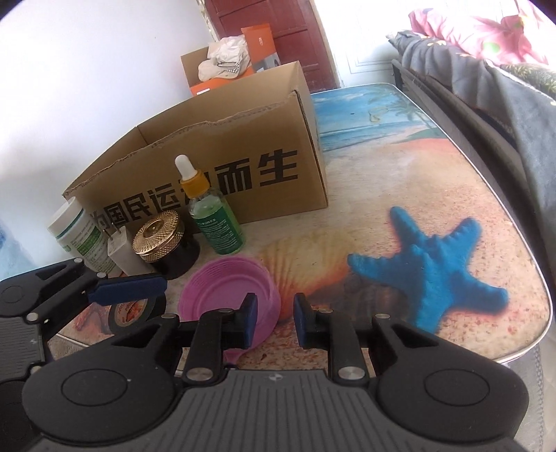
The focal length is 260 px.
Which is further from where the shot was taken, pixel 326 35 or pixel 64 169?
pixel 326 35

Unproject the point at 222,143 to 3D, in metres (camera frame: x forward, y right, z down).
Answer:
(0.195, -0.043, -0.076)

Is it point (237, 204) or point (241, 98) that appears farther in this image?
point (241, 98)

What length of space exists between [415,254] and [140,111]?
1351 mm

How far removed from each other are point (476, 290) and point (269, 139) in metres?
0.19

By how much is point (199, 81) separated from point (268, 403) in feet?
5.34

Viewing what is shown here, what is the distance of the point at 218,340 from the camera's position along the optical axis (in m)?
0.07

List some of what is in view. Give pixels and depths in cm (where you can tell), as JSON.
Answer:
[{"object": "beach-print table", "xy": [400, 167], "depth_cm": 25.2}, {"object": "black tape roll", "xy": [135, 313]}, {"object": "white bottle", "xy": [80, 233], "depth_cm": 22.6}, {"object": "open cardboard box", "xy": [226, 146], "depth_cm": 19.8}, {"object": "white plug", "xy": [121, 253], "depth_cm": 22.8}, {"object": "gold-lidded black jar", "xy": [160, 236], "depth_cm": 21.5}]

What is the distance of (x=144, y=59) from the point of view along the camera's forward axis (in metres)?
1.03

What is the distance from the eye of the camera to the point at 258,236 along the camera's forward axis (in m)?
0.24

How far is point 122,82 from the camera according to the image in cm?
92.9

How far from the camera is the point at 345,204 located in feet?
0.77

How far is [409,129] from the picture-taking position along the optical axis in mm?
305

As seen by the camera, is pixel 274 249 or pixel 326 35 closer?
pixel 274 249

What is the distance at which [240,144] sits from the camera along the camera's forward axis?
0.644ft

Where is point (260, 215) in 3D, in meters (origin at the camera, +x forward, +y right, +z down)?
(0.252, -0.016, -0.022)

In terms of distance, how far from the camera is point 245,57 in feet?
3.56

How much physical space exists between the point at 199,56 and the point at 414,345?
1704mm
